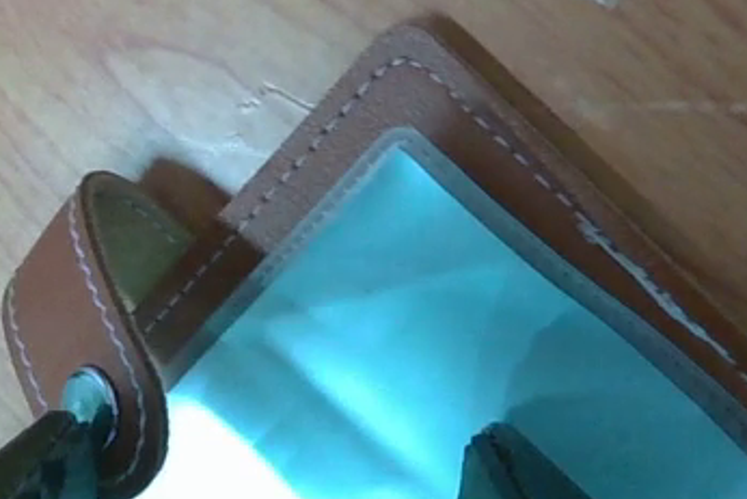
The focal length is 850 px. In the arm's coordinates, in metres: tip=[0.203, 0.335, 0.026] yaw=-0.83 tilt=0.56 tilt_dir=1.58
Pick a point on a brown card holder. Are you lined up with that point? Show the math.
Brown card holder: pixel (70, 309)
Spot straight below the gripper: (330, 410)
Gap right in the picture ≈ -0.025 m
Gap up in the picture ≈ 0.015 m
Picture right, in the arm's axes = (cos(yaw), sin(yaw)) = (cos(-0.83), sin(-0.83)) = (0.675, -0.738)
Picture up, in the arm's axes = (-sin(yaw), cos(yaw)) = (0.738, 0.675)
Move = gap right · picture right + gap up · picture up = -0.025 · (0.675, -0.738) + 0.015 · (0.738, 0.675) = (-0.006, 0.029) m
Goal = tip + move = (0.203, 0.335) + (-0.006, 0.029) = (0.197, 0.364) m
Distance to move = √((-0.006)² + 0.029²) = 0.030 m
Lined up (within 0.02 m)? 0.030 ≥ 0.02, so no
